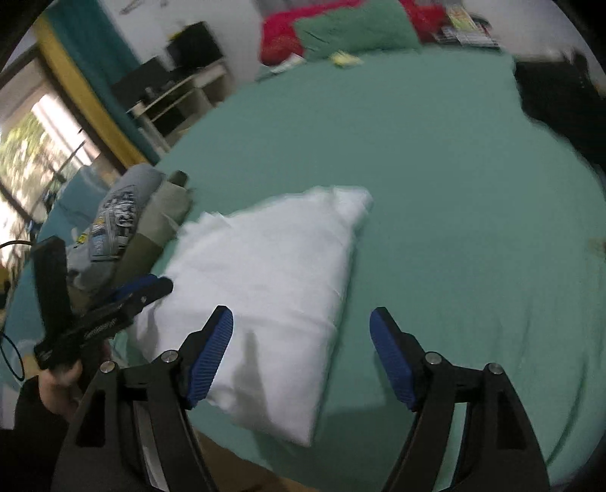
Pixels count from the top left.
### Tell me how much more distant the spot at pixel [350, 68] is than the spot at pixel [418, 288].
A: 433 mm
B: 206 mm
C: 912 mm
A: 433 mm

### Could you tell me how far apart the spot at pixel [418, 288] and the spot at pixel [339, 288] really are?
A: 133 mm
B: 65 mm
B: 65 mm

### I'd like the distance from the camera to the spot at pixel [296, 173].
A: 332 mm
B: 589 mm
A: 332 mm

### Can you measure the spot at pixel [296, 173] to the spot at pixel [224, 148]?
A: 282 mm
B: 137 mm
A: 282 mm

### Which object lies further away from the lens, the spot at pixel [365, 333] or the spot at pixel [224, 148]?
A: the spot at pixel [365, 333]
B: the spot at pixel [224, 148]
B: the spot at pixel [224, 148]

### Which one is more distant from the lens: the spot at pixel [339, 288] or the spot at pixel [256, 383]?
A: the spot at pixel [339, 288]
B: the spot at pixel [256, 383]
A: the spot at pixel [339, 288]

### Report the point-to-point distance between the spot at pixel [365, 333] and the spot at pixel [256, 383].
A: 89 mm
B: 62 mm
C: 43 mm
A: 89 mm

